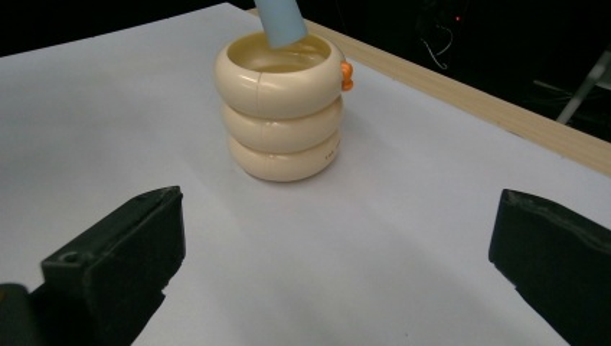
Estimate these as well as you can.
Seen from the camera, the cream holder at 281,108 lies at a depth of 22 centimetres.
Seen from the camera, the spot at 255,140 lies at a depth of 24 centimetres.
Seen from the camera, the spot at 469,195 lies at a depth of 26 centimetres.
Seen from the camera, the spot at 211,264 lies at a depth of 22 centimetres.
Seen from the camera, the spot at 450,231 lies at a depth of 24 centimetres.
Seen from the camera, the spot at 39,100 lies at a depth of 37 centimetres.
